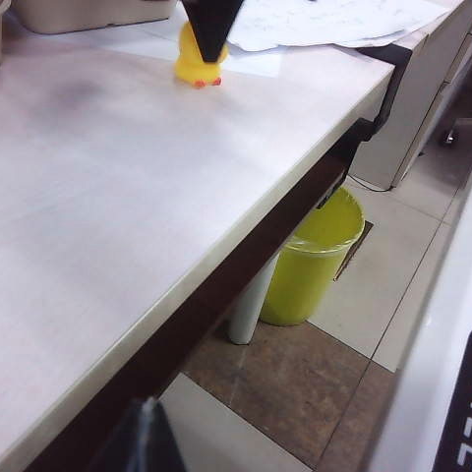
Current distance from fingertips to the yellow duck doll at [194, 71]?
304 millimeters
